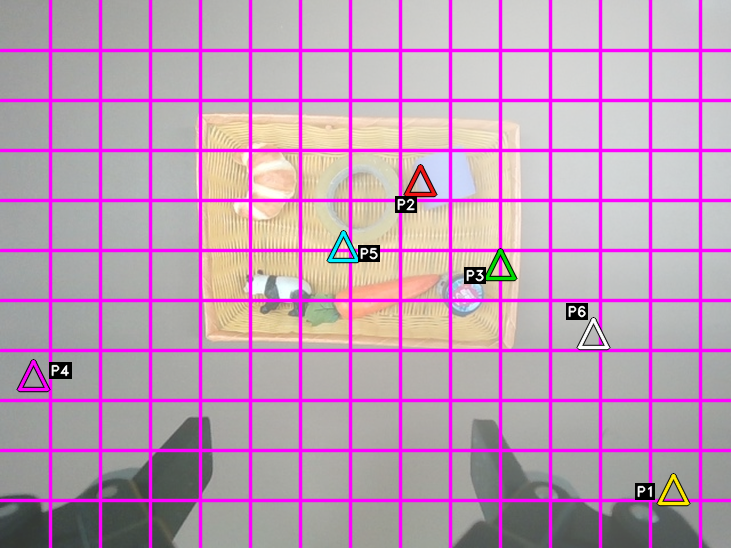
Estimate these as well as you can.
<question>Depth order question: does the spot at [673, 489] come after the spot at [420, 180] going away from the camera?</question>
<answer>yes</answer>
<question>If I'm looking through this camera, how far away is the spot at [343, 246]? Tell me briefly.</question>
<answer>61.3 cm or so.</answer>
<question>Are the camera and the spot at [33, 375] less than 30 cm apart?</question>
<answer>no</answer>
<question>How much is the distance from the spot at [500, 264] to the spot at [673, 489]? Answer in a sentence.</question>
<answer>They're about 43.4 cm apart.</answer>
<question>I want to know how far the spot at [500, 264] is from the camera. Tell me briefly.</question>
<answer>Roughly 56.7 cm.</answer>
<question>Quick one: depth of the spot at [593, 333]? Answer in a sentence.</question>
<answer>It's roughly 62.2 cm from the lens.</answer>
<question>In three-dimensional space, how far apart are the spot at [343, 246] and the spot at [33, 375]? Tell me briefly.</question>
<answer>Around 49.4 cm.</answer>
